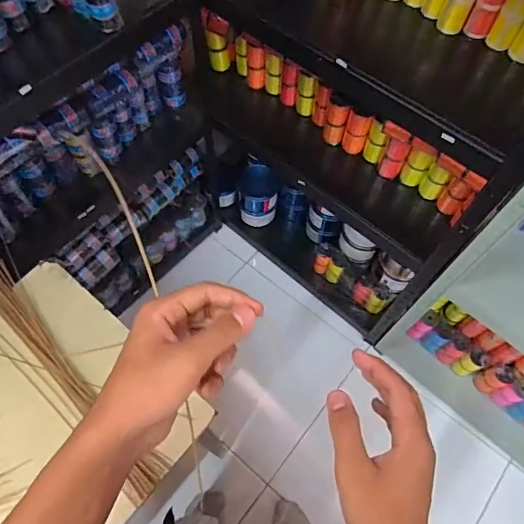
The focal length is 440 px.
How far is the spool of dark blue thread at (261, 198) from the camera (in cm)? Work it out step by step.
Edges: (261, 163), (253, 227)
Actual size ≈ 21.7 cm
Size in the image = sqrt((261 - 253)^2 + (227 - 163)^2) = 64 px
Depth = focal length * actual size / size in the image = 440 * 21.7 / 64 = 149.2 cm
